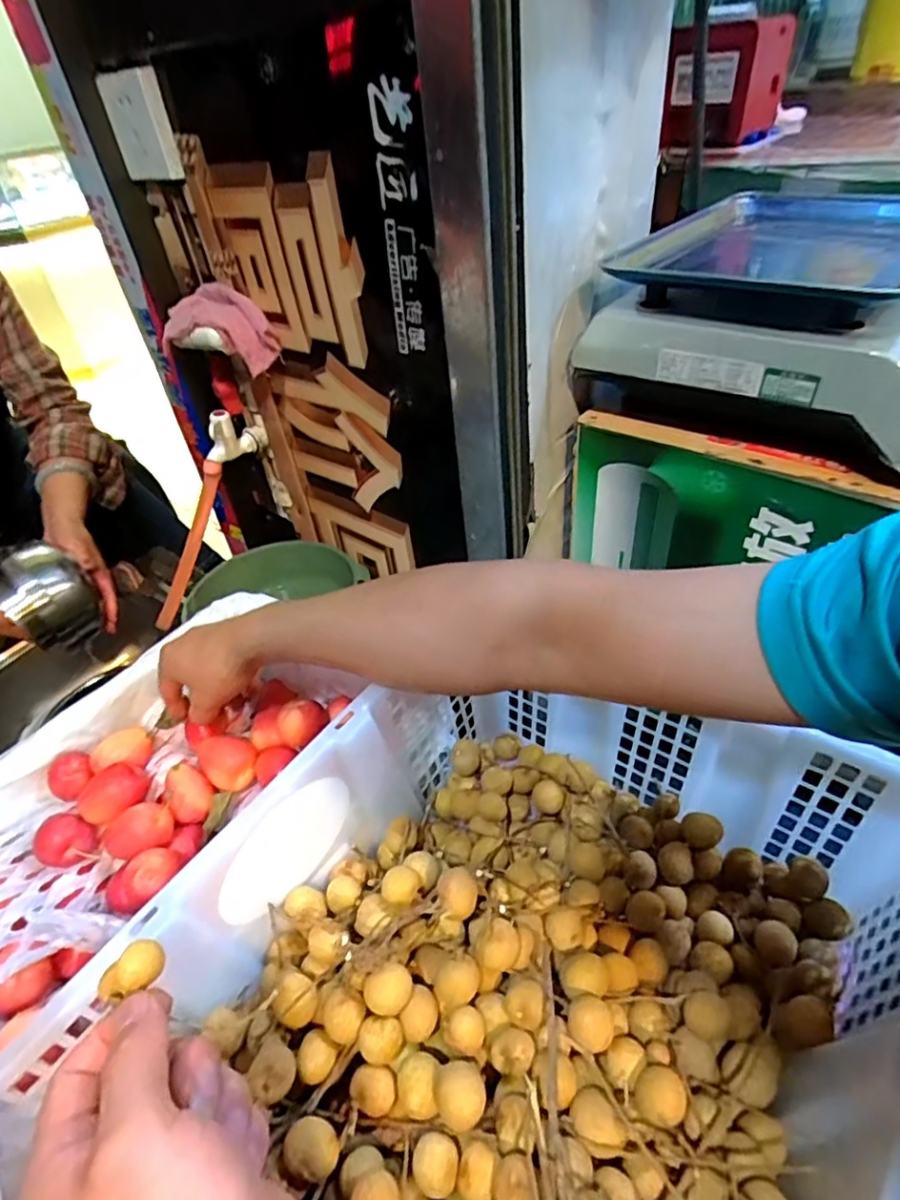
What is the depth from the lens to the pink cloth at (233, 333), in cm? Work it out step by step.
Edges: (167, 320), (281, 349)
True span across the view ≈ 13.2 cm
Span in the image = √((281 - 167)² + (349 - 320)²) = 118 px
Focal length ≈ 610 px
Distance from the camera = focal length · true span / span in the image = 610 · 13.2 / 118 = 68.2 cm
